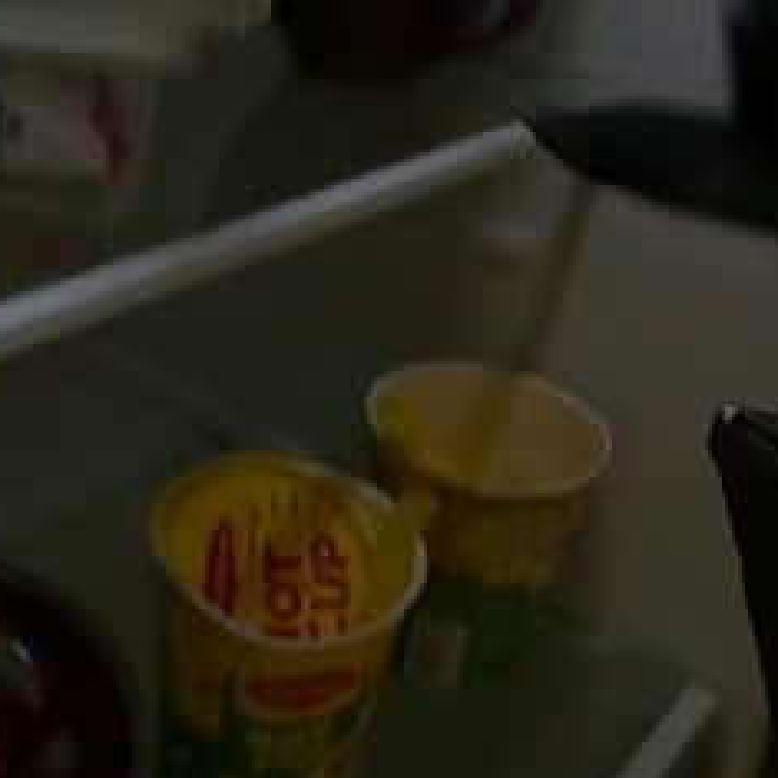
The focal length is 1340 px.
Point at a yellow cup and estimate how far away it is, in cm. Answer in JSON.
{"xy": [289, 597], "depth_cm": 43.8}
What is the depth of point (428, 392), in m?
0.528
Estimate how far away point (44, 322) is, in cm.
27.6
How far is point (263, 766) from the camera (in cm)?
40.5
